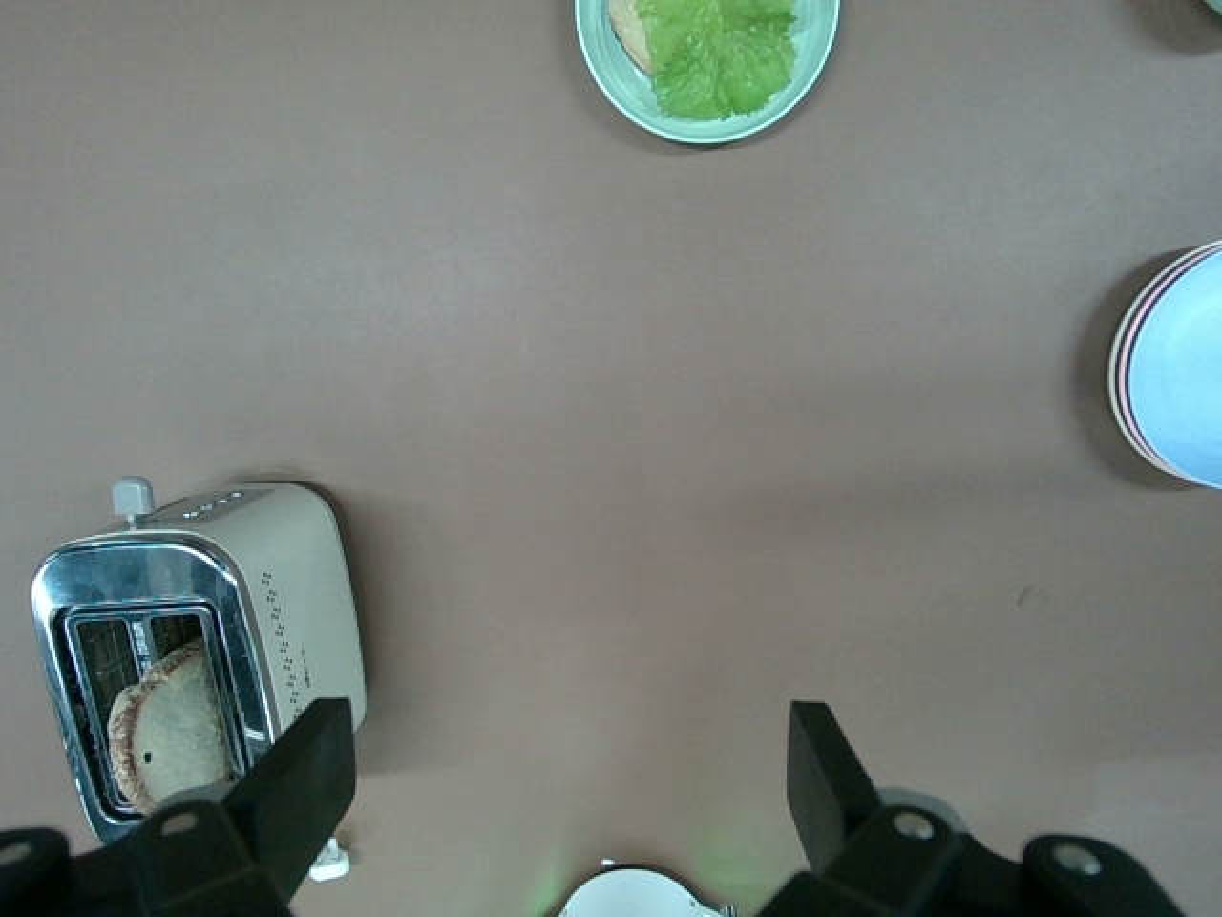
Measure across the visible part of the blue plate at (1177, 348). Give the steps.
Actual span ≈ 14.8 cm
Opposite edges: (1175, 281), (1175, 469)
Apparent span = 469 - 281 = 188 px
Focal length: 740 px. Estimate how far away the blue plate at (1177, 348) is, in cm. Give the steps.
Depth = focal length · actual span / apparent span = 740 · 14.8 / 188 = 58.3 cm
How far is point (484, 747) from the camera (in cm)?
70.8
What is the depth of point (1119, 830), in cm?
70.8
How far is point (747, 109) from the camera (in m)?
0.579
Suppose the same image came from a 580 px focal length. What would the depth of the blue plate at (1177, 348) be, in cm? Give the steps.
Depth = focal length · actual span / apparent span = 580 · 14.8 / 188 = 45.7 cm
